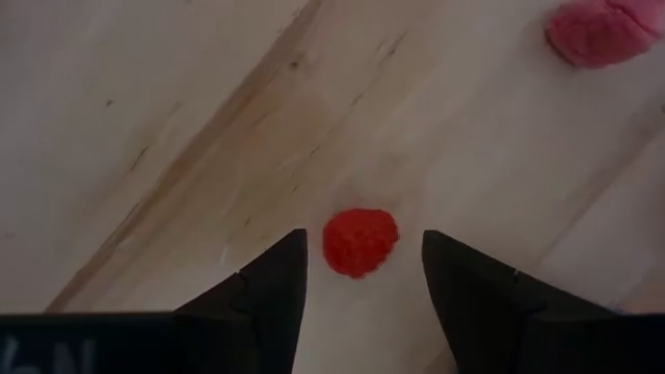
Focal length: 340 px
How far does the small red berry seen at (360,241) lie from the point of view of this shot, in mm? approx. 112 millimeters
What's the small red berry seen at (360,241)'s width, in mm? approx. 24 millimeters
